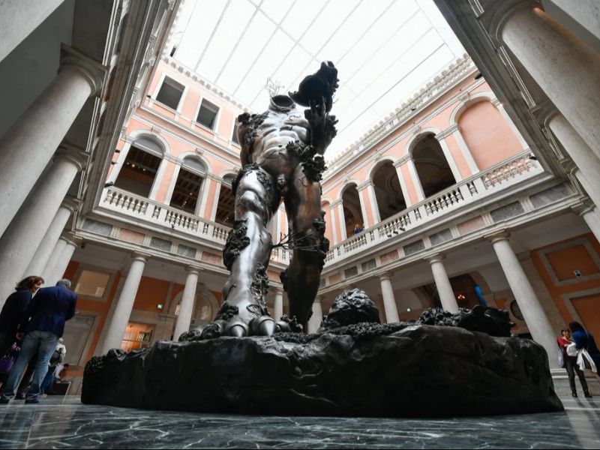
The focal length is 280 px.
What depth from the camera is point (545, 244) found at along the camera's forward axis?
7785 mm

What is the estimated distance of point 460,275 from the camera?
10.6m

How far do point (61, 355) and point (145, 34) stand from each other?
16.4ft

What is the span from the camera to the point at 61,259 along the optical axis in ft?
19.5

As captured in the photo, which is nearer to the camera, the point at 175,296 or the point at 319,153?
the point at 319,153

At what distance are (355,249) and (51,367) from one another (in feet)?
26.7

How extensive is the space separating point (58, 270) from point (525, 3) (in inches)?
328

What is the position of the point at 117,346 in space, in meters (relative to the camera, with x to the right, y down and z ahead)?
(-4.05, 2.67, 5.99)

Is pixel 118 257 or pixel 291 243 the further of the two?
pixel 118 257

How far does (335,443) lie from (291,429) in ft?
0.72

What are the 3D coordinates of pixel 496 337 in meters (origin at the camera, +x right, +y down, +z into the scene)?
(0.82, 0.47, 1.21)

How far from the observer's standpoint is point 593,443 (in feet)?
1.80

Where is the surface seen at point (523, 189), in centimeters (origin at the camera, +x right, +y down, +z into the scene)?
(499, -80, 646)

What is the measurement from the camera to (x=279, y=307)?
932 cm

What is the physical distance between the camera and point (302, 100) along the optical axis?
8.30 feet

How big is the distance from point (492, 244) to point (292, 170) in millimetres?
6754

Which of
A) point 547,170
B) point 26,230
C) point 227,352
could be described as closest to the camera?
point 227,352

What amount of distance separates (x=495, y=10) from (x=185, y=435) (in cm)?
372

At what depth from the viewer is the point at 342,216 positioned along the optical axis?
11.6 metres

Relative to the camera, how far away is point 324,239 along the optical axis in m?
2.02

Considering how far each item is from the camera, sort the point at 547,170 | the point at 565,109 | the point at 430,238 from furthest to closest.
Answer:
the point at 430,238, the point at 547,170, the point at 565,109

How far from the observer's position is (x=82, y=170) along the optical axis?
13.5 ft

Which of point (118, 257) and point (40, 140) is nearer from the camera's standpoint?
point (40, 140)
